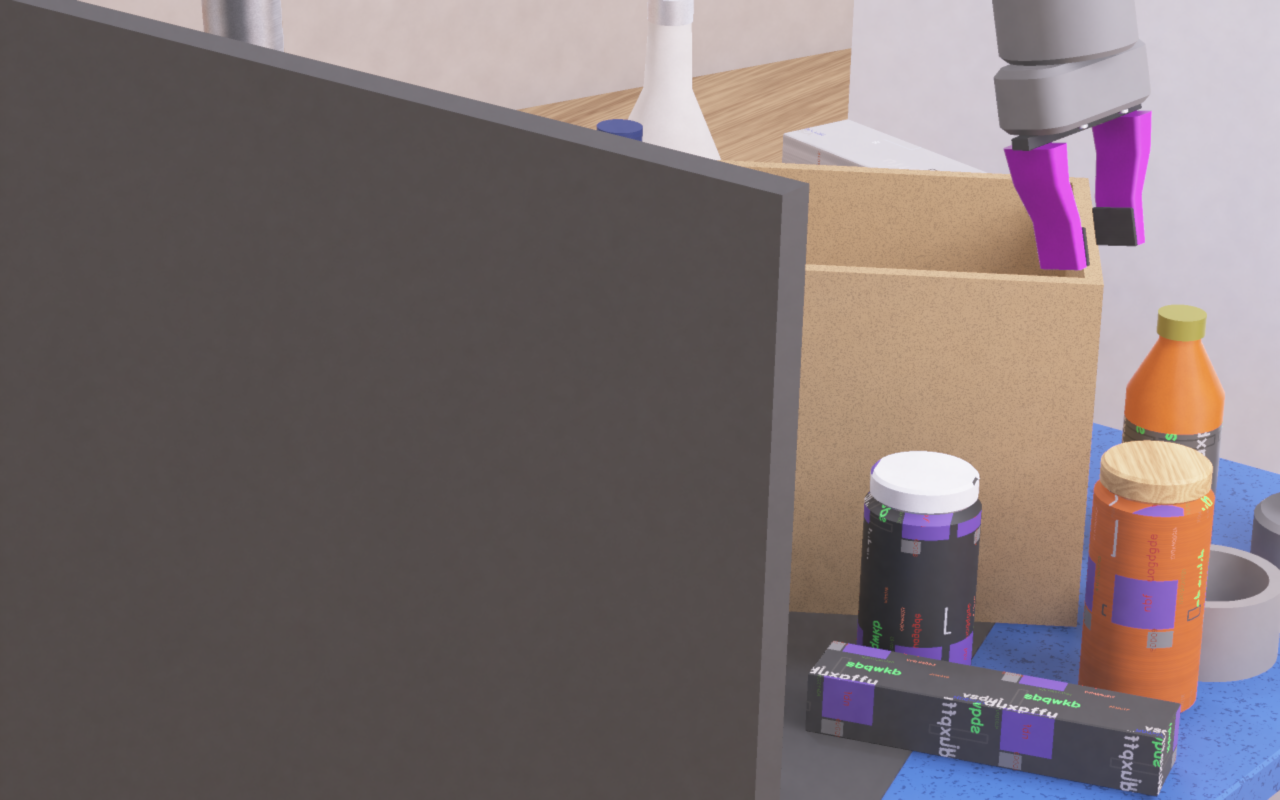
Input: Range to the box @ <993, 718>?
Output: Approx. 2.10 meters
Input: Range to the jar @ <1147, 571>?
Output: Approx. 2.14 meters
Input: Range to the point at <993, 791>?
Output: Approx. 2.09 meters
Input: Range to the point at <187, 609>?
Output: Approx. 1.82 meters
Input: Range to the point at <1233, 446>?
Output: Approx. 2.68 meters
